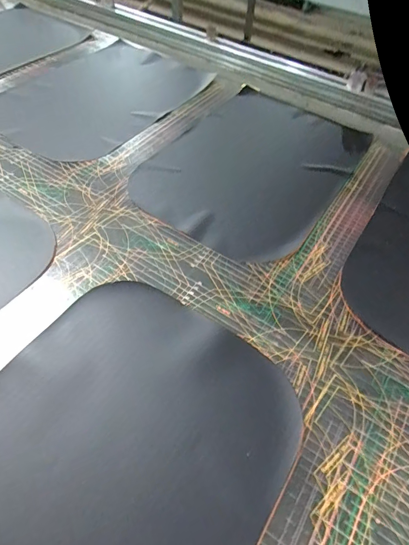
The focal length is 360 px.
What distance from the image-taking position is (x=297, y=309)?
0.492 m

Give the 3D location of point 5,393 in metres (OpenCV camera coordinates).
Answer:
(-0.221, 0.135, 0.400)

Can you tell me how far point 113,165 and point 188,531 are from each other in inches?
21.54

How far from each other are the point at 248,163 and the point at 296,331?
1.071ft

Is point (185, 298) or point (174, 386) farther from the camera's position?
point (185, 298)

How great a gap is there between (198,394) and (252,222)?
286mm

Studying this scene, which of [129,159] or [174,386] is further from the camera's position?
[129,159]

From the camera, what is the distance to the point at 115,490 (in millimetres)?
360

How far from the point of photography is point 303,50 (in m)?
2.306

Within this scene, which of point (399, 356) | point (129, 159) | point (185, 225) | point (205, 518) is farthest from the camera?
point (129, 159)

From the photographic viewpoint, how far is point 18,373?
0.416 meters

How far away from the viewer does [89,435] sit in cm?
38.7

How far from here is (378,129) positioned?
770mm

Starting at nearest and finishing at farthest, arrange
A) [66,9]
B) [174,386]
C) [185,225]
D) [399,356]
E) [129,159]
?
[174,386]
[399,356]
[185,225]
[129,159]
[66,9]

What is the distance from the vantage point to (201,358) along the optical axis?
17.25 inches

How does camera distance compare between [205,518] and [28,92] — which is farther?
[28,92]

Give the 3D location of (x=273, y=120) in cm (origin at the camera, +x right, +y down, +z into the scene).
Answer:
(14.1, -31.1, 73.7)

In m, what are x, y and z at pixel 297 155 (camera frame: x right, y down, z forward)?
(0.178, -0.224, 0.688)

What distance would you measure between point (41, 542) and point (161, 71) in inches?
35.32

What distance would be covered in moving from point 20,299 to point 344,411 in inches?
16.97

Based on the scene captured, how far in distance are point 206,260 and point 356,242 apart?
9.48 inches

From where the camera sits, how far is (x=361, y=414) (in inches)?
16.31

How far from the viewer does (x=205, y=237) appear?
55.7 centimetres
